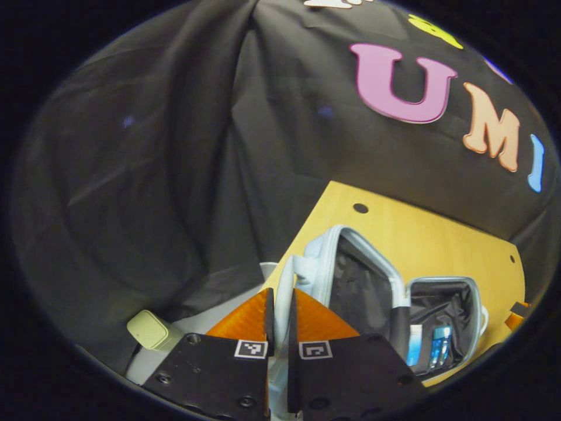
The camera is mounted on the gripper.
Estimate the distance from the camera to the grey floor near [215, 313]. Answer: Approximately 76.4 cm.
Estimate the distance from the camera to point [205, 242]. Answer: Approximately 70.4 cm.
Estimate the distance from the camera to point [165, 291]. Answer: Approximately 56.5 cm.
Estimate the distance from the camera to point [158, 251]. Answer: Approximately 50.8 cm.
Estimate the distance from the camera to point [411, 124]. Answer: Approximately 40.9 cm.
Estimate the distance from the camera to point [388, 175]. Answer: Approximately 56.5 cm.
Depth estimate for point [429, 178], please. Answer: Approximately 48.4 cm.
